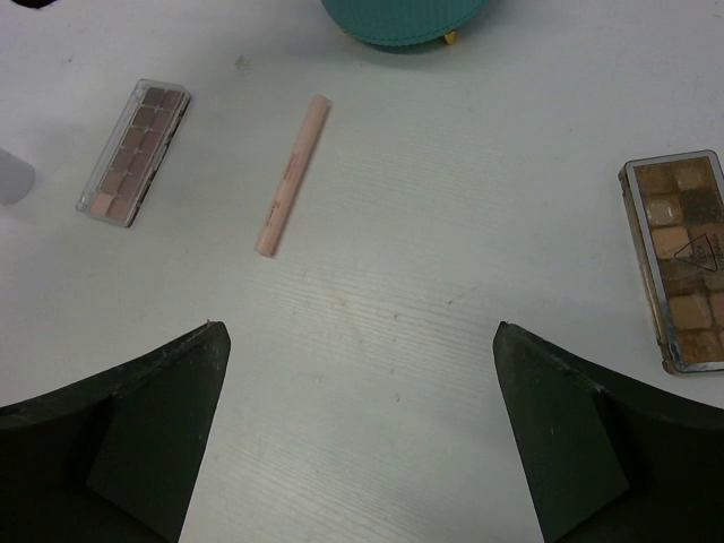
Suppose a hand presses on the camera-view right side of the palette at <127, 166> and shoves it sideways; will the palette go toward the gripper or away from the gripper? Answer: away from the gripper
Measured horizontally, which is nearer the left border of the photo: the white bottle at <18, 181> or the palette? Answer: the white bottle
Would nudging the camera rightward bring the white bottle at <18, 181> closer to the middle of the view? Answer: no
